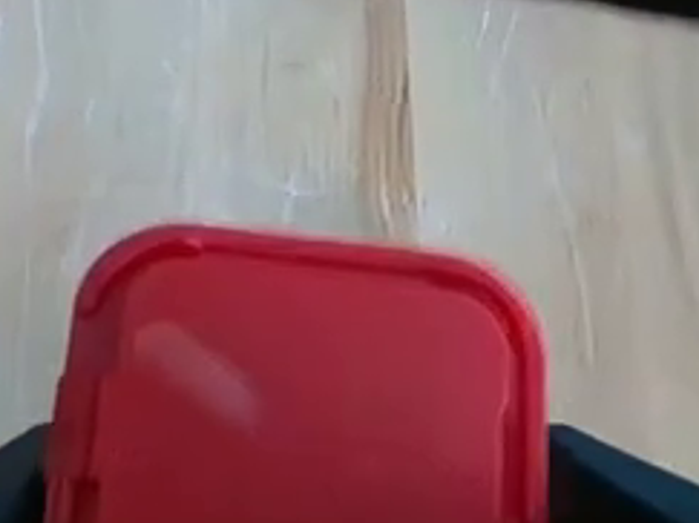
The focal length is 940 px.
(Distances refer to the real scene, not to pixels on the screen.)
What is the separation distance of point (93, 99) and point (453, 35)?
7.7 cm

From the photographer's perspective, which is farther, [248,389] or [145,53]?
[145,53]

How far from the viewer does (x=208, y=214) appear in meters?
0.179

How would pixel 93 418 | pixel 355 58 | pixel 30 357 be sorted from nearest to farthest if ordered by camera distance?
pixel 93 418, pixel 30 357, pixel 355 58

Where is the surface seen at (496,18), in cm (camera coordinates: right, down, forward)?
(3.0, -5.2, 20.9)

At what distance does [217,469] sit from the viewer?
0.266 ft

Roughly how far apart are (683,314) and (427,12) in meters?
0.081

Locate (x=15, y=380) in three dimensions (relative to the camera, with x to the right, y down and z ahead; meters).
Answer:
(-0.060, 0.021, 0.161)

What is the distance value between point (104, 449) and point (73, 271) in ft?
0.314

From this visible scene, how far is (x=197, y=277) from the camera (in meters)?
0.087

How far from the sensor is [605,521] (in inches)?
3.62

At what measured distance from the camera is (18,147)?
17.6 centimetres

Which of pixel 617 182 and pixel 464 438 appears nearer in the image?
pixel 464 438

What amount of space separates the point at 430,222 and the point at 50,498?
0.118 metres

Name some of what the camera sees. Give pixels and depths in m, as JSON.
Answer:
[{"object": "red lid", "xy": [289, 458], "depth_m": 0.082}]

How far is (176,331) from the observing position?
8.5cm

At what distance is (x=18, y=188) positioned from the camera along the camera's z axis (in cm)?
17.3

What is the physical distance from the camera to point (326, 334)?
0.287ft
